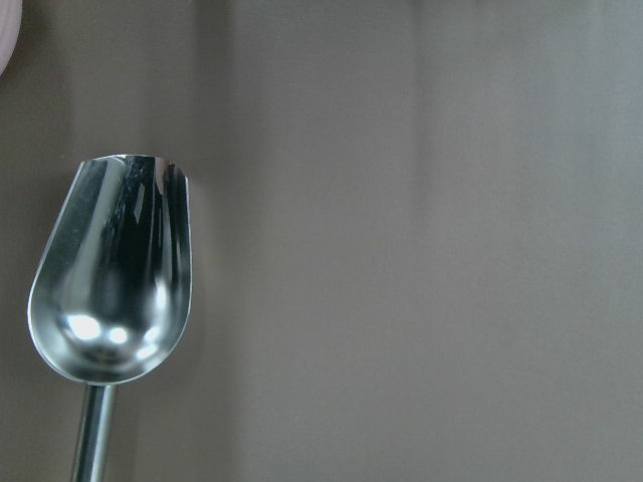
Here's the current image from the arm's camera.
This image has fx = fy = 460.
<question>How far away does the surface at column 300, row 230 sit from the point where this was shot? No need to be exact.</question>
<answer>Approximately 33 centimetres.</answer>
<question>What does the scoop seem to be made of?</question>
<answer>It seems to be made of polished metal.</answer>
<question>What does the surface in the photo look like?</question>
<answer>It is a plain, smooth, greyish surface with some soft shadows.</answer>
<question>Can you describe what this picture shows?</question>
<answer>A shiny scoop with a handle lies at the left on a plain grey surface, with the edge of a pale, rounded object in the top left corner.</answer>
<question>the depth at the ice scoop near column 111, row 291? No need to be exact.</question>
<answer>Approximately 29 centimetres.</answer>
